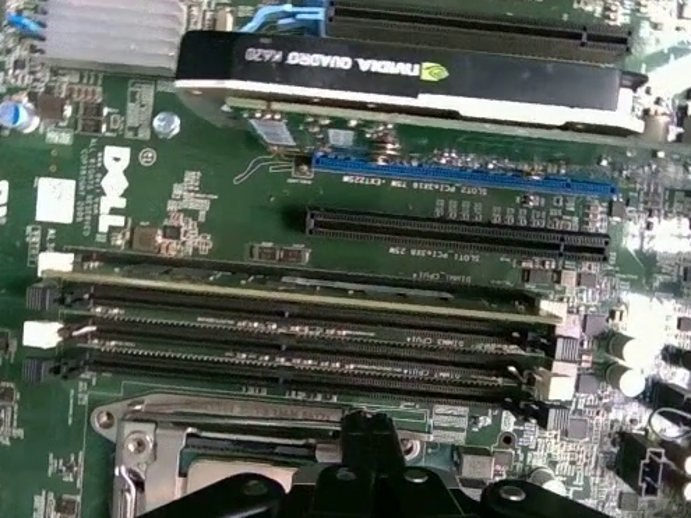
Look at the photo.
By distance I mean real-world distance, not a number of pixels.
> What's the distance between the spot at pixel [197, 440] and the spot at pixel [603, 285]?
13.8 centimetres
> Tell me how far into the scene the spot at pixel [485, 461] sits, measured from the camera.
17.4 centimetres
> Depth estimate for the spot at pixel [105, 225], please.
17.3 centimetres
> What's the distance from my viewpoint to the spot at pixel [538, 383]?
16.2 centimetres
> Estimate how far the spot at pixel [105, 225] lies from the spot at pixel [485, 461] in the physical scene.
14.0 centimetres
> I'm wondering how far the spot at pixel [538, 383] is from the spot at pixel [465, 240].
4.6 centimetres
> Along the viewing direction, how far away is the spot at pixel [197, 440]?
17.5 centimetres
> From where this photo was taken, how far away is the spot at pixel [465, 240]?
16.8 centimetres
